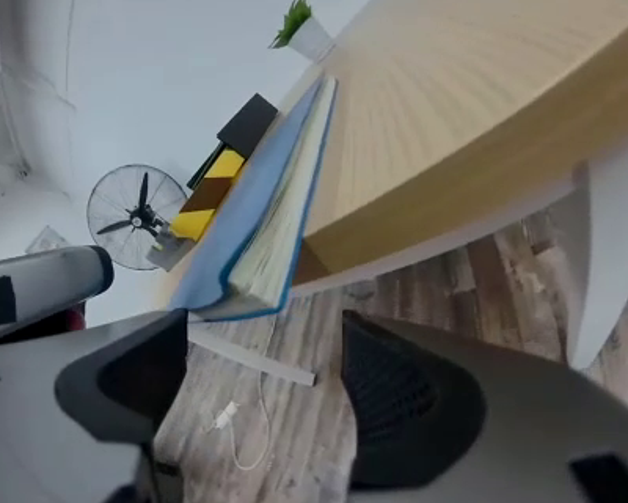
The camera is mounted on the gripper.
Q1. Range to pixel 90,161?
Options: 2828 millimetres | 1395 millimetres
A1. 1395 millimetres

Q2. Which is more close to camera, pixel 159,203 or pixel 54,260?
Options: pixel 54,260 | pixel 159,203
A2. pixel 54,260

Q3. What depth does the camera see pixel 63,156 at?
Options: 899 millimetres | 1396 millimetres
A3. 1396 millimetres

